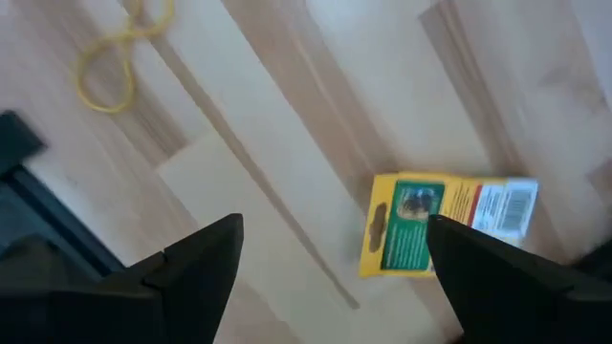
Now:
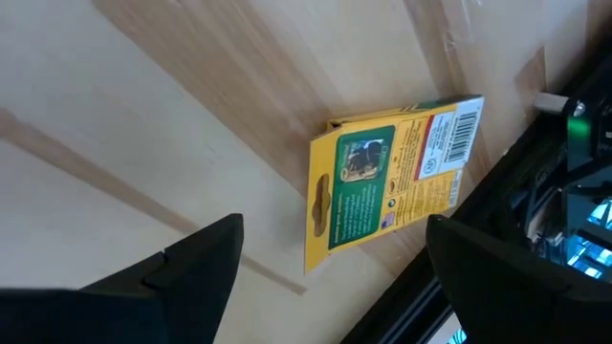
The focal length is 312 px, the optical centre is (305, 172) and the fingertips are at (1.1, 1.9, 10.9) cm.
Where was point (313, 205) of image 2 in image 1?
[371, 224]
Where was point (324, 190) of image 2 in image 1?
[380, 215]
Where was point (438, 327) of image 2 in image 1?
out of view
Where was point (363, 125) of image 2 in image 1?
[417, 176]
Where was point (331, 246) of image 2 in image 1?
[383, 267]
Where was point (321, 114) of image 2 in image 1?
[389, 163]
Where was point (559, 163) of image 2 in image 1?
out of view
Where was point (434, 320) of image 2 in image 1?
out of view
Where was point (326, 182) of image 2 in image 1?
[383, 210]
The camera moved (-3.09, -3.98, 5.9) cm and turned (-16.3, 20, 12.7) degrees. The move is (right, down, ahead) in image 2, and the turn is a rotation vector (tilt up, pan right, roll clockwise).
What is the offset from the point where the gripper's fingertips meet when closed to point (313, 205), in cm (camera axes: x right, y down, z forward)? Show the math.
Match in image 1: (371, 224)
Lens distortion: small
Without the rotation = (371, 224) rotated by (16.3, -20, -12.7) degrees = (261, 131)
Shift in y = 131 - 205 = -74 px
Pixels from centre = 131 - 172 = -41 px
Depth = (focal length * move down - pixels from centre * move ahead) / shift = (312 * (-3.98) - (-41) * 5.9) / (-74) = (-1241.76 - (-241.9)) / (-74) = -999.86 / (-74) = 13.5 cm
Right of the camera = (x - centre x) * depth / focal length = (313 - 305) * 13.5 / 312 = 0.3 cm
Down from the camera = (y - centre y) * depth / focal length = (205 - 172) * 13.5 / 312 = 1.4 cm
From the fingertips = (right, down, depth) - fingertips = (0.3, 1.4, 13.5) - (1.1, 1.9, 10.9) = (-0.8, -0.5, 2.6) cm
If I closed now, would that point be between the fingertips? no
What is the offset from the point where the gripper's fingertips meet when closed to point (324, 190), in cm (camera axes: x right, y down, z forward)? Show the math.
Match in image 1: (380, 215)
Lens distortion: small
Without the rotation = (380, 215) rotated by (16.3, -20, -12.7) degrees = (267, 120)
Shift in y = 120 - 190 = -70 px
Pixels from centre = 120 - 172 = -52 px
Depth = (focal length * move down - pixels from centre * move ahead) / shift = (312 * (-3.98) - (-52) * 5.9) / (-70) = (-1241.76 - (-306.8)) / (-70) = -934.96 / (-70) = 13.4 cm
Right of the camera = (x - centre x) * depth / focal length = (324 - 305) * 13.4 / 312 = 0.8 cm
Down from the camera = (y - centre y) * depth / focal length = (190 - 172) * 13.4 / 312 = 0.8 cm
From the fingertips = (right, down, depth) - fingertips = (0.8, 0.8, 13.4) - (1.1, 1.9, 10.9) = (-0.3, -1.1, 2.5) cm
If I closed now, would that point be between the fingertips? no
